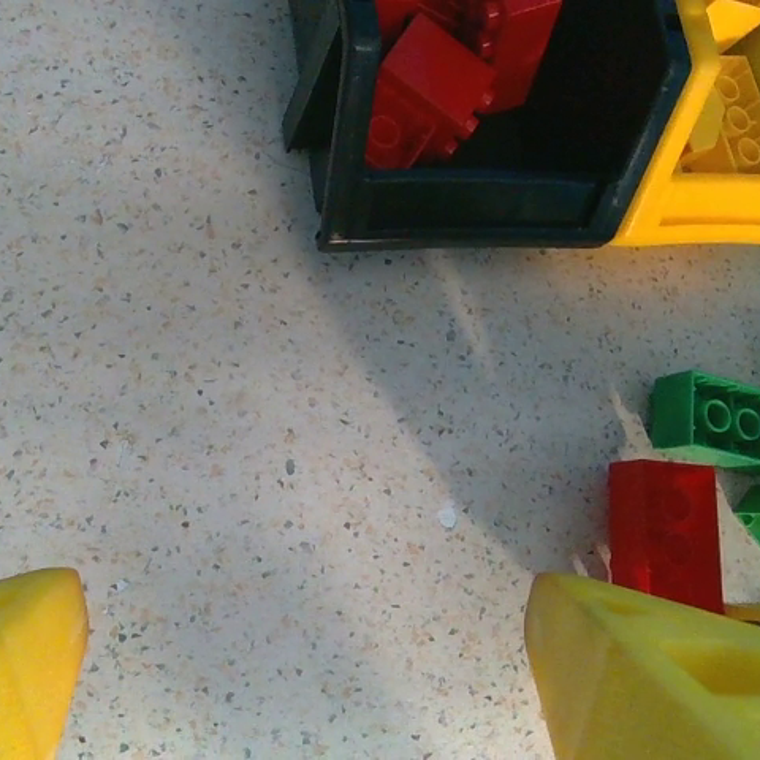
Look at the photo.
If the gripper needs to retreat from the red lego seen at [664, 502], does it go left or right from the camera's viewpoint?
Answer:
Left
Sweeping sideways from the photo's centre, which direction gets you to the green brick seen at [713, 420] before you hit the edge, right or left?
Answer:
Right
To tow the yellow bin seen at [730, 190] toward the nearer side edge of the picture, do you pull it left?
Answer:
No
